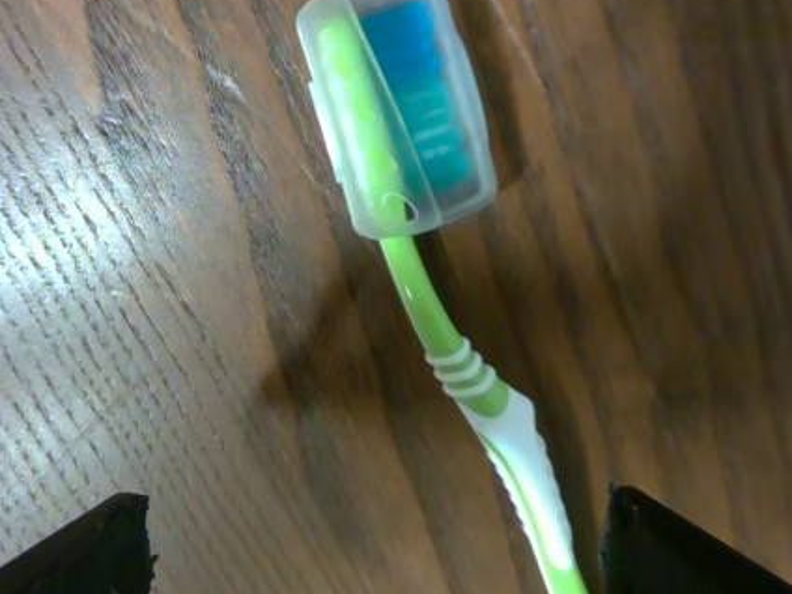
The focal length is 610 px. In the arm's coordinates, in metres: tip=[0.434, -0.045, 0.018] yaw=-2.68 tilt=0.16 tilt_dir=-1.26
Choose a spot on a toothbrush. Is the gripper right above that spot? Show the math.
Toothbrush: pixel (398, 139)
Spot straight below the gripper: (357, 436)
Gap right in the picture ≈ 0.007 m
Gap up in the picture ≈ 0.058 m
Picture right, in the arm's axes = (cos(yaw), sin(yaw)) = (cos(-2.68), sin(-2.68)) = (-0.895, -0.445)
Picture up, in the arm's axes = (-sin(yaw), cos(yaw)) = (0.445, -0.895)
Move = gap right × picture right + gap up × picture up = 0.007 × (-0.895, -0.445) + 0.058 × (0.445, -0.895) = (0.020, -0.055) m
Goal = tip + move = (0.434, -0.045) + (0.020, -0.055) = (0.454, -0.100) m
Distance to move = √(0.020² + (-0.055)²) = 0.059 m
Lined up (within 0.02 m)? 0.059 ≥ 0.02, so no
